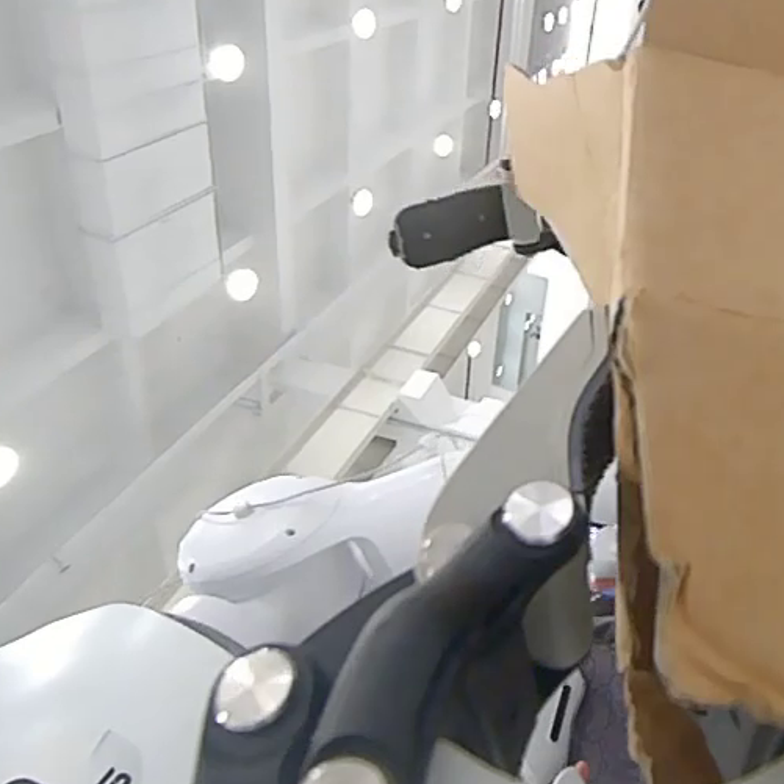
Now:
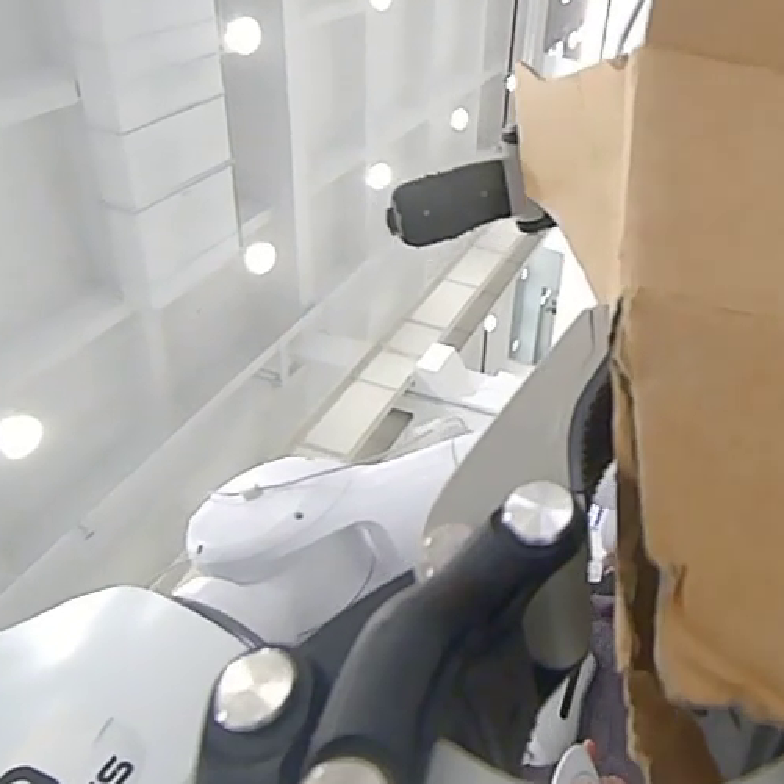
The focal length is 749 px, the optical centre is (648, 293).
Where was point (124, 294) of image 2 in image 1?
[103, 322]
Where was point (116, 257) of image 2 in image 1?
[95, 284]
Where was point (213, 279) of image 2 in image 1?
[194, 306]
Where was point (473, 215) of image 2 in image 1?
[471, 237]
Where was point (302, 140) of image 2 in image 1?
[285, 166]
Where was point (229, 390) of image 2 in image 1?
[209, 418]
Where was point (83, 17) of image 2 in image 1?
[65, 45]
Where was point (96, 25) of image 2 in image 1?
[78, 53]
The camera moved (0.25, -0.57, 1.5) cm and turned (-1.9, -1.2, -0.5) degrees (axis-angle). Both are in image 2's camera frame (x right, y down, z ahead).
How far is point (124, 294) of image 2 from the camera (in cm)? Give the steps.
In image 1: (103, 322)
Lens distortion: too large to triangulate
Depth ≈ 439.4 cm
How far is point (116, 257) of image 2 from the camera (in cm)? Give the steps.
In image 1: (95, 284)
Lens distortion: too large to triangulate
Depth ≈ 440.9 cm
